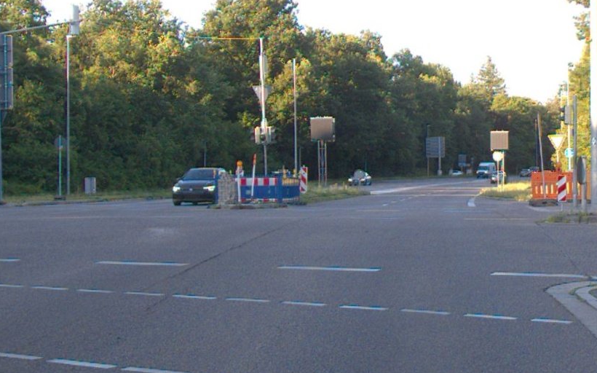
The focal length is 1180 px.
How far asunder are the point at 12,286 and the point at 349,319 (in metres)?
5.32

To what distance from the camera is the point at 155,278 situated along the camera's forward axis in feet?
50.2

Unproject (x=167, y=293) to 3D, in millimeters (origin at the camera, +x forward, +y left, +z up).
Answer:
(13428, 1450, -1138)

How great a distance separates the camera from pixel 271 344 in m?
9.78

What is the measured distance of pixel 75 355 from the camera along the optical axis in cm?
935

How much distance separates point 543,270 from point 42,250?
916cm

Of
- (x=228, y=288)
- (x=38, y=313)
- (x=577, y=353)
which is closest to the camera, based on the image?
(x=577, y=353)

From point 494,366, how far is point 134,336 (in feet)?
11.1

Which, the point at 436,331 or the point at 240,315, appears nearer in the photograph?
the point at 436,331

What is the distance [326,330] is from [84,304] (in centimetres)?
335

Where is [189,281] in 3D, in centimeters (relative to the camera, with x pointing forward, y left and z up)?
(1477, 133, -112)

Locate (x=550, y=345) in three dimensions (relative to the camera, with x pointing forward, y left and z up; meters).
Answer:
(9.43, -2.04, -1.24)

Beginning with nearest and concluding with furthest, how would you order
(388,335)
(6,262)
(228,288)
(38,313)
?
(388,335), (38,313), (228,288), (6,262)

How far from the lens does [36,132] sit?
3241 inches

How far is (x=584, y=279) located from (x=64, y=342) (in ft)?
22.1

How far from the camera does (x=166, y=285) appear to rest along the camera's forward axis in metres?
14.3

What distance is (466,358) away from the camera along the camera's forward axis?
888 centimetres

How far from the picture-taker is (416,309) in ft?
38.0

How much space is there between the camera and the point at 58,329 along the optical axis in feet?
35.6

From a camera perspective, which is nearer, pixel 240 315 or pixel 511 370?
pixel 511 370

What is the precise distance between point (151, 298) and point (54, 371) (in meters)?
4.28

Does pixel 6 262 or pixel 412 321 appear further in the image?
pixel 6 262

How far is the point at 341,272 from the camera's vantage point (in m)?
15.5
